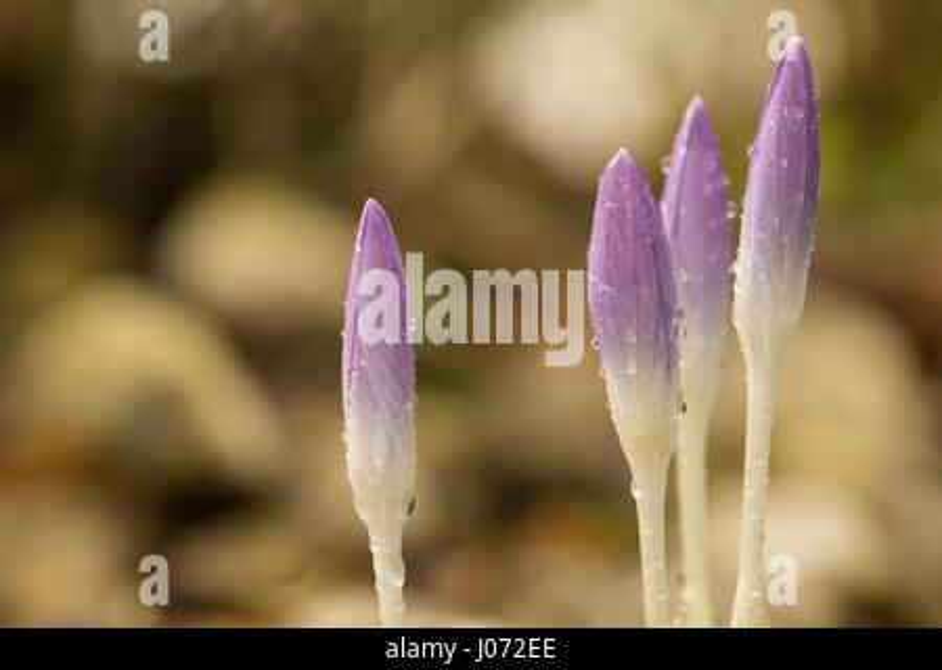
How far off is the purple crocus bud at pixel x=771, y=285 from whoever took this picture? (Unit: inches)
10.2 inches
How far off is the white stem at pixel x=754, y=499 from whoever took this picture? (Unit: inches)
10.0 inches
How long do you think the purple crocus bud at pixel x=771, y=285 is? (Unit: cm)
7.0 centimetres
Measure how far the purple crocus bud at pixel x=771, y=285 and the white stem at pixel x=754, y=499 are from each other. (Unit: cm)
2.6 centimetres
